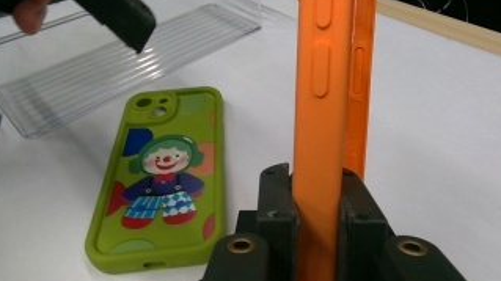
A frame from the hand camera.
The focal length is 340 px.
Would you mind estimating how wide the green case is?
A. 0.07 m
B. 0.05 m
A. 0.07 m
Can you tell how far the green case is from the camera?
A. 0.19 m
B. 0.09 m
A. 0.19 m
